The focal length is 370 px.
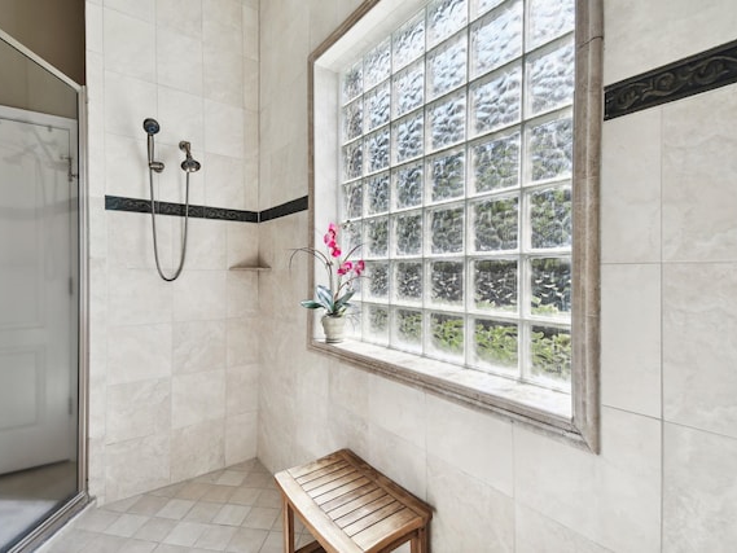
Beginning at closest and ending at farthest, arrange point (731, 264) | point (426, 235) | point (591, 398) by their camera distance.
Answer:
point (731, 264) < point (591, 398) < point (426, 235)

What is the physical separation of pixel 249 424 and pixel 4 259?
1.48 metres

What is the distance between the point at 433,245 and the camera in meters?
1.35

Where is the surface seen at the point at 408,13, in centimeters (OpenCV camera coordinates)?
(15, -101, 143)

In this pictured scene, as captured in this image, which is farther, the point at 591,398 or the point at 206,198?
the point at 206,198

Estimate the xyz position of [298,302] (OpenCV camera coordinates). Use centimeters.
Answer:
(-36, 13, 187)

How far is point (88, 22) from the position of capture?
1.74m

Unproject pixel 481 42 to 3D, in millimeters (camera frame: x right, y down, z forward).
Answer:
(360, -755, 1202)

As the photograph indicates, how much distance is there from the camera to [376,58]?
162cm

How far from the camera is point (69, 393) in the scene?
1.69m

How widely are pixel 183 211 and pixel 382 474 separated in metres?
1.67

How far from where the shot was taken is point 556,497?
2.84 ft

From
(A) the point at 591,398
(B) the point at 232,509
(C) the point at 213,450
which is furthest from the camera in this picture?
(C) the point at 213,450

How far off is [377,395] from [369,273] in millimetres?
519

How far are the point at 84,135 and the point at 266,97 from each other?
0.97 m

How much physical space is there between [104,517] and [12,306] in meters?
1.08

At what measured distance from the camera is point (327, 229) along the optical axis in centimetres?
176

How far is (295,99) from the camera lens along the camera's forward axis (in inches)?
74.8

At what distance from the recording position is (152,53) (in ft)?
6.27

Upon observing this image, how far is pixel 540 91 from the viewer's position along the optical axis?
104 cm

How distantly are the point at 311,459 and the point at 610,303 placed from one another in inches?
59.8

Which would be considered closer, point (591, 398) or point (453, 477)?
point (591, 398)

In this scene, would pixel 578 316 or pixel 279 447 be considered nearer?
pixel 578 316
